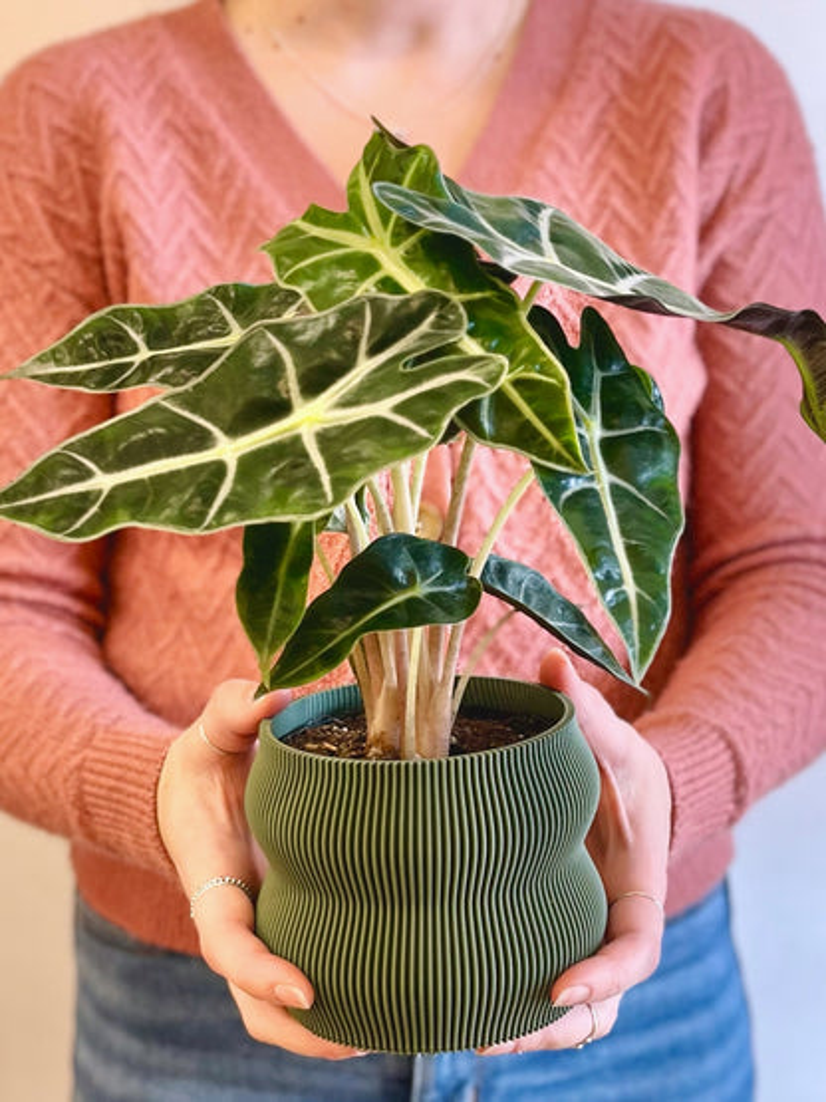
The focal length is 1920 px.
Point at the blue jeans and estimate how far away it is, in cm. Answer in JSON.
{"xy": [217, 1061], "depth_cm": 105.5}
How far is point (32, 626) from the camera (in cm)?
105.8
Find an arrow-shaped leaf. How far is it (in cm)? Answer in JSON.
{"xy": [618, 483], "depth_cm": 73.3}
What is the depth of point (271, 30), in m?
1.135
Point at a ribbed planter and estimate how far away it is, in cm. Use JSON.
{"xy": [429, 878], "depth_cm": 73.5}
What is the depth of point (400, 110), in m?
1.118
